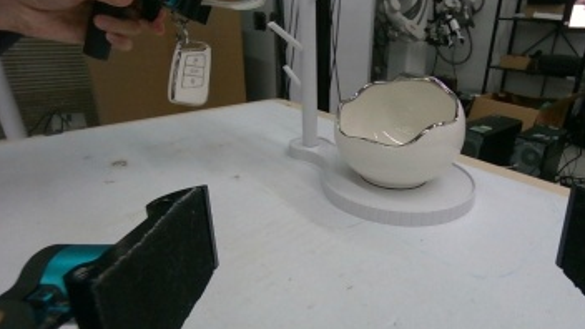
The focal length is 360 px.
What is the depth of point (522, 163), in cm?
163.4
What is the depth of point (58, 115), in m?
2.639
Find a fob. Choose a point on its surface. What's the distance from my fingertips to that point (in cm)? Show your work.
Where the fingertips would meet: at (375, 205), depth ≈ 11.2 cm
Fob: at (190, 75), depth ≈ 35.5 cm
Ahead = object depth - fingertip depth = 35.5 - 11.2 = 24.3 cm
Right of the fingertips ≈ -16.3 cm
Down from the fingertips ≈ -11.4 cm
Total distance = sqrt(ahead^2 + right^2 + down^2) = sqrt(24.3^2 + (-16.3)^2 + (-11.4)^2) = 31.4 cm
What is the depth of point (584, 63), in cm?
246.0
